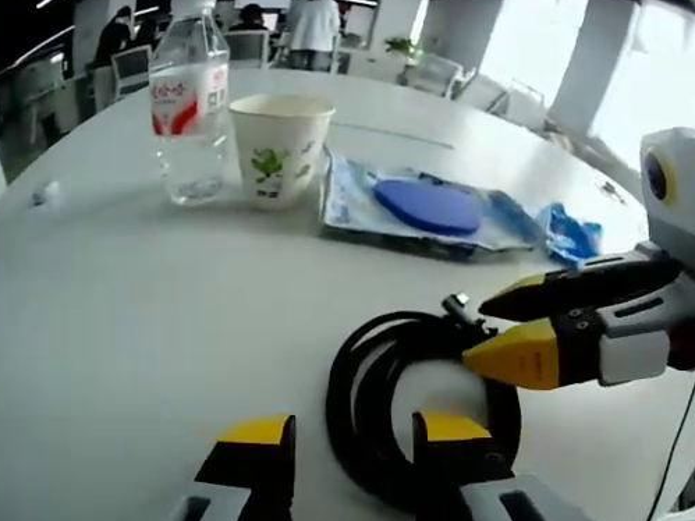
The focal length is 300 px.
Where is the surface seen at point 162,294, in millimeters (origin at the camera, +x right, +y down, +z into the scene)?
(-111, 18, 152)

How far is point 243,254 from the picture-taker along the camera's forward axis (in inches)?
7.35

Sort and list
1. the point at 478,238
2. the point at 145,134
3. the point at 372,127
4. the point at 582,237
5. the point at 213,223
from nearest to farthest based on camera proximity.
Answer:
1. the point at 213,223
2. the point at 478,238
3. the point at 582,237
4. the point at 145,134
5. the point at 372,127

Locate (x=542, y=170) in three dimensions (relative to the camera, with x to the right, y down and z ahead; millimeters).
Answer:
(432, -212, 535)

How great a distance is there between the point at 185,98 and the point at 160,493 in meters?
0.222

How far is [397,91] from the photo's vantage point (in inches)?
30.23

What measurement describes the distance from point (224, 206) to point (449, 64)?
325.7 centimetres

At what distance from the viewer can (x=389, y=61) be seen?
2574mm

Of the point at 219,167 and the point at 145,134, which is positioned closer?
the point at 219,167

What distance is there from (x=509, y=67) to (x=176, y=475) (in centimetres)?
436.0

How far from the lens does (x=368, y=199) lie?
250 mm

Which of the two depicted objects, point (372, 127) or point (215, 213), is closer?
point (215, 213)

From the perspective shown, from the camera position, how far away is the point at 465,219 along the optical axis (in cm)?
25.3

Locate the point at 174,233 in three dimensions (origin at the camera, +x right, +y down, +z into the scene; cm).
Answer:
(-12.6, -2.3, 19.0)

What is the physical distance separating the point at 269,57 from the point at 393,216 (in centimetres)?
270.3

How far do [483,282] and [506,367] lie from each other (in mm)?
116

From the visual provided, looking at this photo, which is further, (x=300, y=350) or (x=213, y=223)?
(x=213, y=223)

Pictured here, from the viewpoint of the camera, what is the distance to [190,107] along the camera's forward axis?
0.522ft

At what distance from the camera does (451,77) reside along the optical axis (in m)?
2.574

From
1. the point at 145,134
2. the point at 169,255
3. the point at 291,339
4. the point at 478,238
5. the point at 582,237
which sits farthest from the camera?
the point at 145,134

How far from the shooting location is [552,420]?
133 millimetres

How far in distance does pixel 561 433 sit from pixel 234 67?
2.850m

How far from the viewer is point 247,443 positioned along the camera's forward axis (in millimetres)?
81
